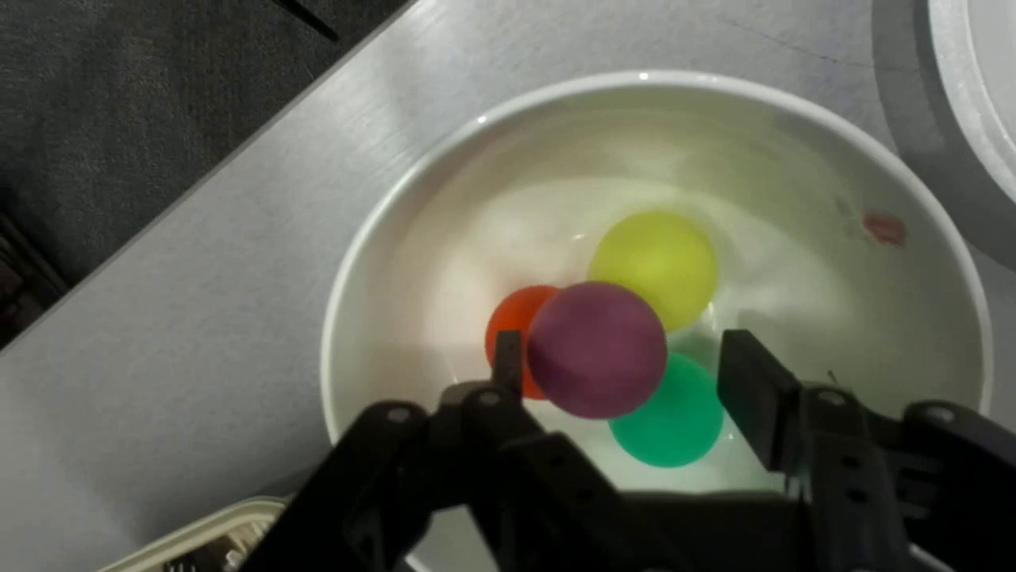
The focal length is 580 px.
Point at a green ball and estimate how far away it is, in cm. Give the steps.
Pixel: (668, 431)
Endpoints: (638, 459), (710, 377)
Size in pixels = sqrt((710 - 638)^2 + (459 - 377)^2) = 109 px
Actual size: about 3.7 cm
Depth = focal length * actual size / size in pixels = 580 * 3.7 / 109 = 19.7 cm
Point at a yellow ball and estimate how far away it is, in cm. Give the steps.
Pixel: (654, 257)
Endpoints: (609, 229), (711, 297)
Size in pixels = sqrt((711 - 609)^2 + (297 - 229)^2) = 123 px
Actual size: about 4.1 cm
Depth = focal length * actual size / size in pixels = 580 * 4.1 / 123 = 19.3 cm
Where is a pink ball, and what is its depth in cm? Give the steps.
Pixel: (598, 336)
Endpoints: (597, 282), (597, 418)
Size in pixels = 418 - 282 = 136 px
Actual size: about 3.9 cm
Depth = focal length * actual size / size in pixels = 580 * 3.9 / 136 = 16.6 cm
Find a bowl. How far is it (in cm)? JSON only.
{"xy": [852, 283], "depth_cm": 17.7}
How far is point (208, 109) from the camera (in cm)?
107.2
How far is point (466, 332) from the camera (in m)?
0.221
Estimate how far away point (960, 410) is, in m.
0.114
